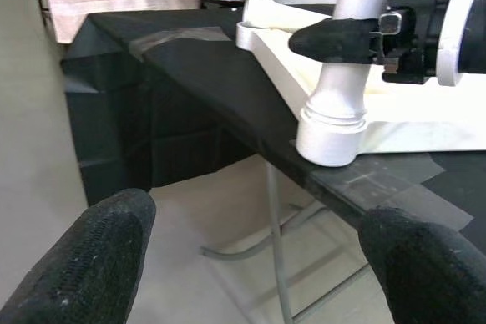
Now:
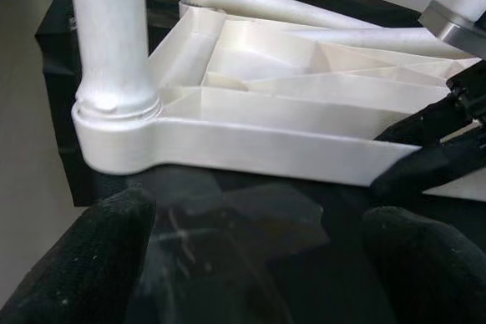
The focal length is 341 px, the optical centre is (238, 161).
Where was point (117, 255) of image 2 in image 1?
on the gripper
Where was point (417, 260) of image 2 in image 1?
on the gripper
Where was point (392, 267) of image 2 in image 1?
on the gripper
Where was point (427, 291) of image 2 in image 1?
on the gripper
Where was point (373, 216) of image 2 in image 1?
on the gripper
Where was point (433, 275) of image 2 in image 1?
on the gripper
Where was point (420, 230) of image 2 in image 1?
on the gripper
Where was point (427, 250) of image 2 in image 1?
on the gripper
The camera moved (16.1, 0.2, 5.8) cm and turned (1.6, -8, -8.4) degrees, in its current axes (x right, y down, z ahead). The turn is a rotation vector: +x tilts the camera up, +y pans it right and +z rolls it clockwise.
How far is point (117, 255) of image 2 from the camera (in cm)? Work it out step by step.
Same point in image 1: it moves with the camera, so can't triangulate
Depth by eye: about 7.1 cm
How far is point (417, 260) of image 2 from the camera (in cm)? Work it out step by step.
Same point in image 1: it moves with the camera, so can't triangulate
Depth by eye: about 7.5 cm
